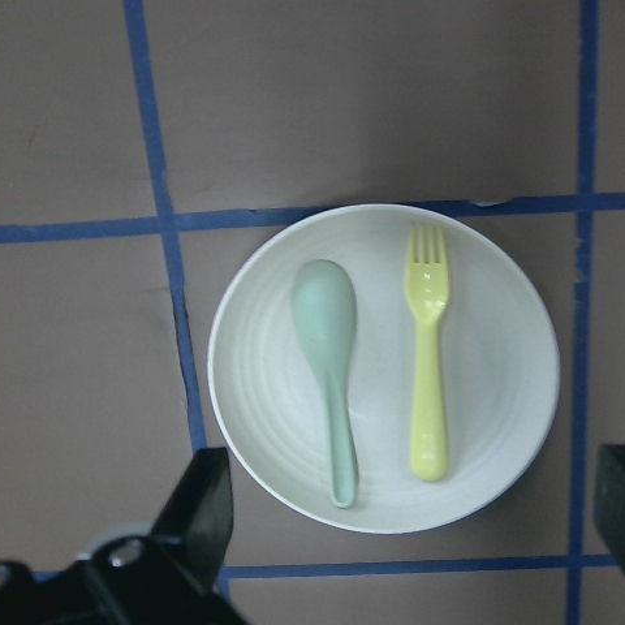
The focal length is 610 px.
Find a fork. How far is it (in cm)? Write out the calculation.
Location: (426, 267)
Edges: (427, 225), (427, 479)
Size in pixels = 479 - 225 = 254 px
Actual size: about 15.7 cm
Distance from the camera = focal length * actual size / size in pixels = 610 * 15.7 / 254 = 37.7 cm
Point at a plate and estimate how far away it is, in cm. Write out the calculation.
Location: (498, 335)
Edges: (208, 369), (557, 369)
Size in pixels = 557 - 208 = 349 px
Actual size: about 20.6 cm
Distance from the camera = focal length * actual size / size in pixels = 610 * 20.6 / 349 = 36.0 cm
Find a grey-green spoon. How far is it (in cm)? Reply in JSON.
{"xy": [322, 296], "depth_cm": 34.9}
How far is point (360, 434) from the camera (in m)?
0.387
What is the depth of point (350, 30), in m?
0.323
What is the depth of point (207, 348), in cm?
37.6
